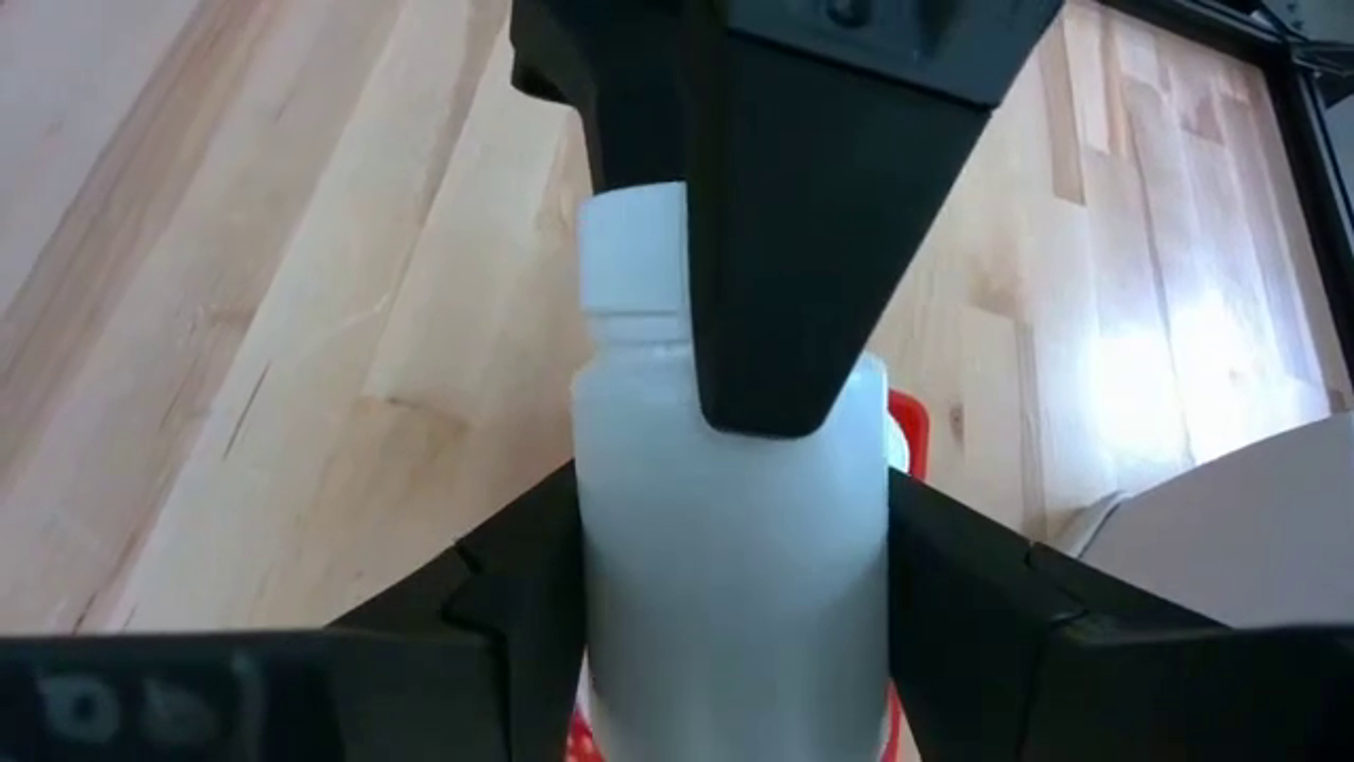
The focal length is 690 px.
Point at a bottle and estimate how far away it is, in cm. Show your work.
Pixel: (735, 521)
Edges: (578, 473), (885, 471)
Span in pixels = √((885 - 578)² + (473 - 471)²) = 307 px
Physical span ≈ 3.8 cm
Depth = focal length · physical span / span in pixels = 690 · 3.8 / 307 = 8.5 cm
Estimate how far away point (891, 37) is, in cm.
6.0
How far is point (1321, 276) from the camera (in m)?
0.45
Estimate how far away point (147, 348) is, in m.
0.25
